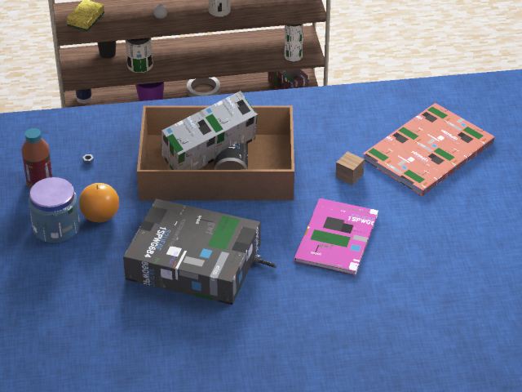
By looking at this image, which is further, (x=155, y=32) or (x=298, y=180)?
(x=155, y=32)

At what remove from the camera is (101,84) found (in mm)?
3980

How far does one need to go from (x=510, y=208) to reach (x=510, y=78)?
1.352 ft

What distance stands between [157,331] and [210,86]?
1.865m

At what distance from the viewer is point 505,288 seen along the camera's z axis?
2.529 m

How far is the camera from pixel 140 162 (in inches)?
105.36

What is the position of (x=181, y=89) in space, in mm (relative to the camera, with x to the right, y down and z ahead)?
(-241, -322, 4221)

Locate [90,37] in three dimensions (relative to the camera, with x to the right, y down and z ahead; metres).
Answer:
(-0.475, -0.439, 3.876)

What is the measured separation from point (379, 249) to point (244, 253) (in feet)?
0.880

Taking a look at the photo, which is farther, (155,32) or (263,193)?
(155,32)

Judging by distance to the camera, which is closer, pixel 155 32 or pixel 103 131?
pixel 103 131

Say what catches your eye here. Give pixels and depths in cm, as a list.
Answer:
- book (336, 237): 261.3 cm
- box (192, 251): 251.7 cm

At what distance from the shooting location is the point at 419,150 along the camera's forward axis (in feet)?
9.151

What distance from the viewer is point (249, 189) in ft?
8.806

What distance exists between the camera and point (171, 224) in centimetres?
256.7

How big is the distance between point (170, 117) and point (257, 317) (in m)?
0.533

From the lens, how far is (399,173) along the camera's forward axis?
2738mm

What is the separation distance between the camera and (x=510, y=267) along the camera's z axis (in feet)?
8.428
